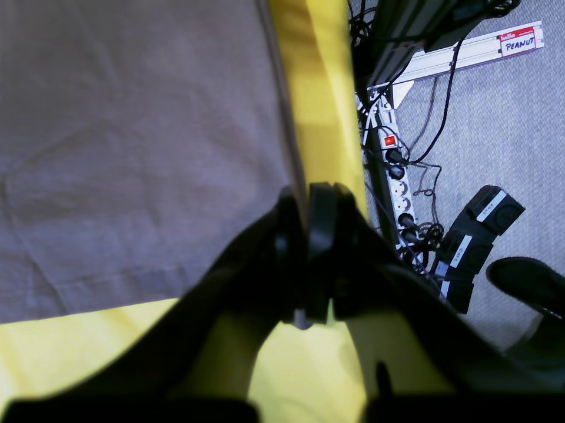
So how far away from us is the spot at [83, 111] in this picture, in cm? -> 17.2 centimetres.
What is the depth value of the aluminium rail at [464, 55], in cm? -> 75.4 centimetres.
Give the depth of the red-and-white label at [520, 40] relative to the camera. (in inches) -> 28.7 inches.
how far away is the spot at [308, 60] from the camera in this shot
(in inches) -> 6.1 inches.
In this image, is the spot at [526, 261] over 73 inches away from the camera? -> No.
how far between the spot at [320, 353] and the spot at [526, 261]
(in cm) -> 95.1 centimetres.
